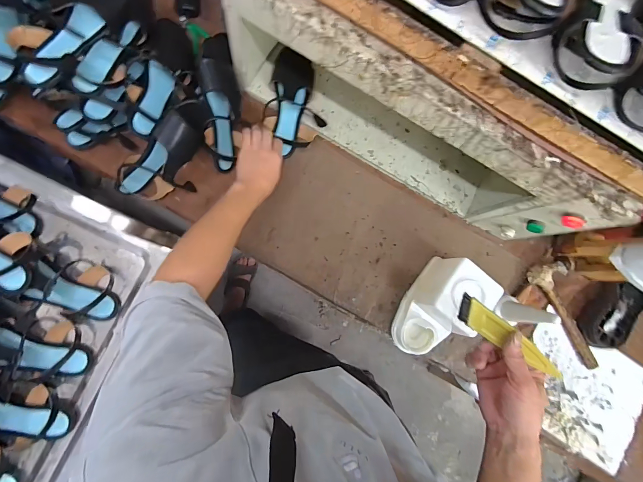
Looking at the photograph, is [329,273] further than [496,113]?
Yes

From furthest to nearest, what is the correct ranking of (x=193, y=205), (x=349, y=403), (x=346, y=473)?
1. (x=193, y=205)
2. (x=349, y=403)
3. (x=346, y=473)

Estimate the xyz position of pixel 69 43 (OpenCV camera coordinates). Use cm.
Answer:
(-37.7, -29.6, 46.9)

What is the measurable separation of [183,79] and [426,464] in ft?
2.34

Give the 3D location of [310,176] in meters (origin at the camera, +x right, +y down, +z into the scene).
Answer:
(-0.024, -0.136, 0.694)

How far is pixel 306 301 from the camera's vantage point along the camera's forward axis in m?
1.34

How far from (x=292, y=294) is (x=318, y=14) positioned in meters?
1.04

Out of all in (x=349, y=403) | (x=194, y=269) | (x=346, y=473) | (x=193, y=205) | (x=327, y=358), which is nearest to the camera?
(x=346, y=473)

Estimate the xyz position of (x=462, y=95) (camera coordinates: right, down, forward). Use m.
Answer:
(0.198, -0.206, 0.468)

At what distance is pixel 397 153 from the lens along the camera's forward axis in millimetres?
728

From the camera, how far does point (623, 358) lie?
2.387ft

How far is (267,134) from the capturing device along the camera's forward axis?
1.952 feet

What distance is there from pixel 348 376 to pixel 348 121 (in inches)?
20.22

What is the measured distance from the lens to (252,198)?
0.55 meters

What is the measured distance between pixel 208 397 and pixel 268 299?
3.500ft

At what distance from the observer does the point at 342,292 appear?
27.22 inches

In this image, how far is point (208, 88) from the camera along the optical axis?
57.3 cm

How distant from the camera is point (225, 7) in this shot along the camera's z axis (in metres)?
0.48

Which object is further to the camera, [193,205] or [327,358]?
[327,358]

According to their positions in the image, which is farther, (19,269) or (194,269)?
(19,269)

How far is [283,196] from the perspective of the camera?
0.68m

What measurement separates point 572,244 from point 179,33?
914mm

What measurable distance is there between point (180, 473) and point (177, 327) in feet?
0.50
